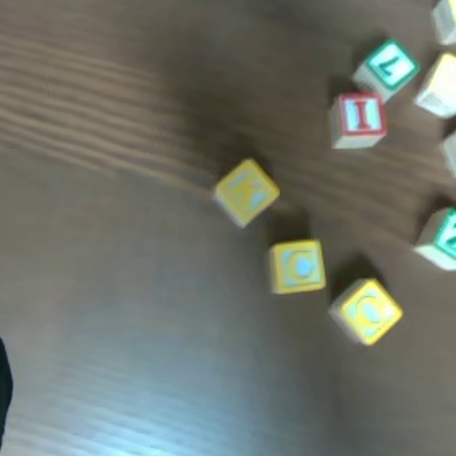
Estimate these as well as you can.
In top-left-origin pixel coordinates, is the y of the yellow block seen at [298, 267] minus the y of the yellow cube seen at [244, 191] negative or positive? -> positive
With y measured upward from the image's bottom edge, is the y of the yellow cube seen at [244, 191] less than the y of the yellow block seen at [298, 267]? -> no
